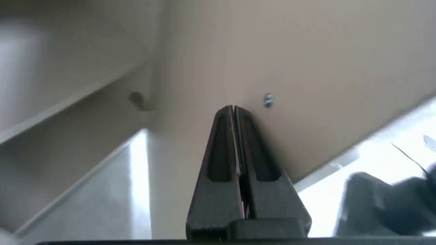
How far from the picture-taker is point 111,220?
0.636m

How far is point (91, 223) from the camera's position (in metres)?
0.613

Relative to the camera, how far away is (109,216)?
0.639 metres

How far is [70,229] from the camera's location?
1.900 ft

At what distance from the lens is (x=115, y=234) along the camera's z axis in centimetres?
62.9
